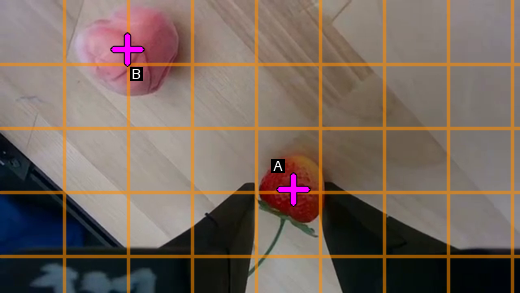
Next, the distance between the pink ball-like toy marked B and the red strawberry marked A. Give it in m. 0.072 m
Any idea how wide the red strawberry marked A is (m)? 0.023 m
